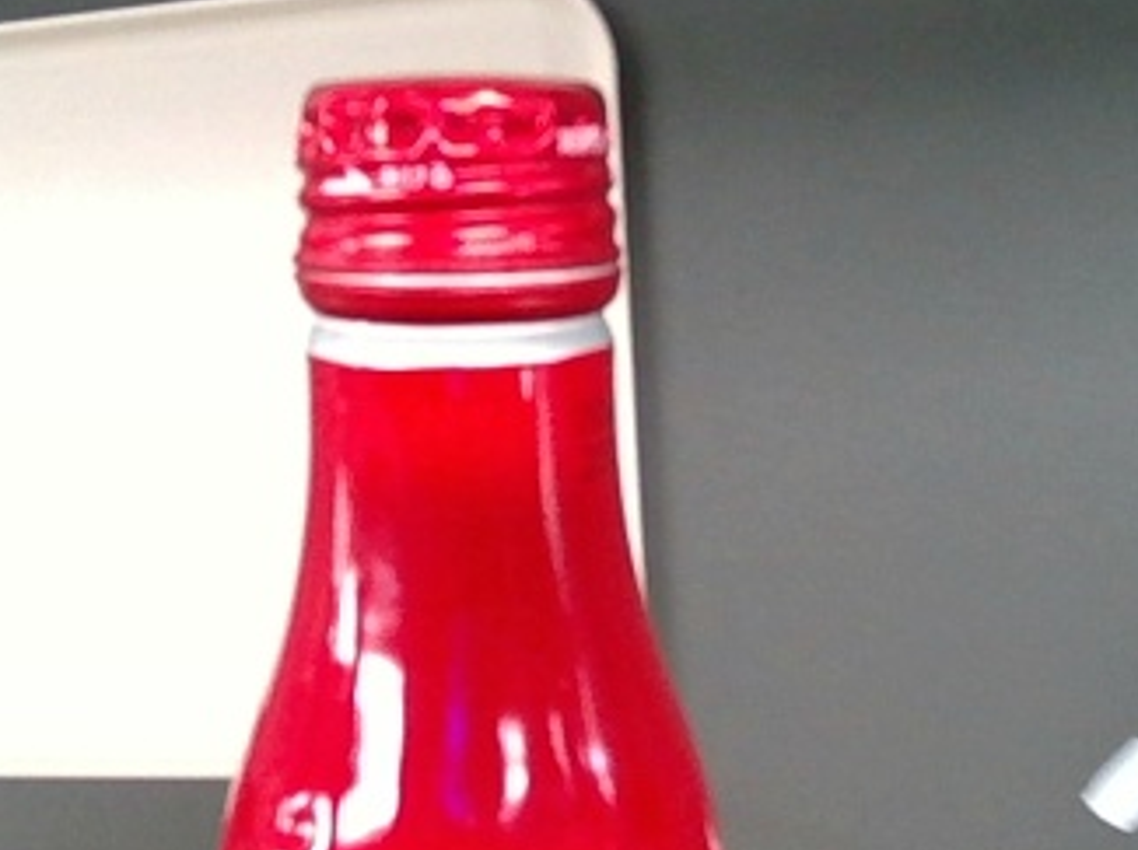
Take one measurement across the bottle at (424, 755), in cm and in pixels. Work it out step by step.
True size ≈ 4.0 cm
Edges: (250, 755), (695, 755)
Size in pixels = 695 - 250 = 445 px
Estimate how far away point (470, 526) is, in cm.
11.0
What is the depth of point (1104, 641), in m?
0.434
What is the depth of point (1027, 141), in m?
0.411
